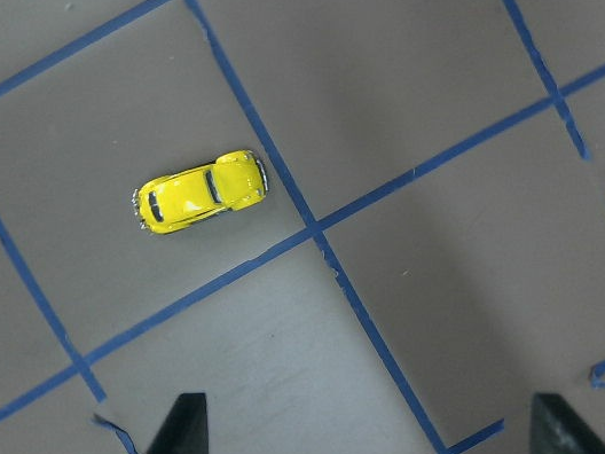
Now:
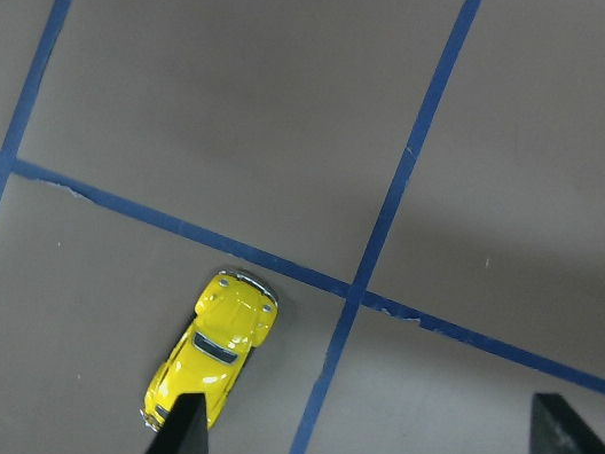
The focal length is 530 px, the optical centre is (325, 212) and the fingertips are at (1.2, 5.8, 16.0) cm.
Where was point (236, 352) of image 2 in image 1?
[222, 201]
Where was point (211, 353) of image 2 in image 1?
[209, 188]
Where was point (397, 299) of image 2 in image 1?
[335, 251]
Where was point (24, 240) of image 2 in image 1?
[153, 40]
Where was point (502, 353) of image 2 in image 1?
[369, 332]
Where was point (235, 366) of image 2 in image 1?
[214, 208]
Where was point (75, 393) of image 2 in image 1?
[102, 149]
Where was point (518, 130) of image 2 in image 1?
[485, 209]
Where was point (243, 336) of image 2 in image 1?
[232, 196]
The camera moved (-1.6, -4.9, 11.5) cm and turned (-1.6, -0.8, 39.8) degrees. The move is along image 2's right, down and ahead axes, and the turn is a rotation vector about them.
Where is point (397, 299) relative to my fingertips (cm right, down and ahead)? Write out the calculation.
Same point in image 1: (335, 251)
Lens distortion: small
With the camera's turn undone = (335, 251) rotated by (1.6, 0.8, -39.8) degrees = (360, 219)
Shift in y = 219 - 299 = -80 px
Pixels from centre = 219 - 212 = 7 px
Depth = (focal length * move down - pixels from centre * move ahead) / shift = (530 * (-4.9) - 7 * 11.5) / (-80) = (-2597 - 80.5) / (-80) = -2677.5 / (-80) = 33.5 cm
Right of the camera = (x - centre x) * depth / focal length = (397 - 325) * 33.5 / 530 = 4.6 cm
Down from the camera = (y - centre y) * depth / focal length = (299 - 212) * 33.5 / 530 = 5.5 cm
Offset = (right, down, depth) - fingertips = (4.6, 5.5, 33.5) - (1.2, 5.8, 16.0) = (3.4, -0.3, 17.5) cm
Between the fingers? no
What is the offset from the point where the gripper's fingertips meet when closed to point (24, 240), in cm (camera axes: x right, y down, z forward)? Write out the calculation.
Same point in image 1: (153, 40)
Lens distortion: small
With the camera's turn undone = (153, 40) rotated by (1.6, 0.8, -39.8) degrees = (85, 174)
Shift in y = 174 - 240 = -66 px
Pixels from centre = 174 - 212 = -38 px
Depth = (focal length * move down - pixels from centre * move ahead) / shift = (530 * (-4.9) - (-38) * 11.5) / (-66) = (-2597 - (-437)) / (-66) = -2160 / (-66) = 32.7 cm
Right of the camera = (x - centre x) * depth / focal length = (24 - 325) * 32.7 / 530 = -18.6 cm
Down from the camera = (y - centre y) * depth / focal length = (240 - 212) * 32.7 / 530 = 1.7 cm
Offset = (right, down, depth) - fingertips = (-18.6, 1.7, 32.7) - (1.2, 5.8, 16.0) = (-19.8, -4.1, 16.7) cm
Between the fingers? no
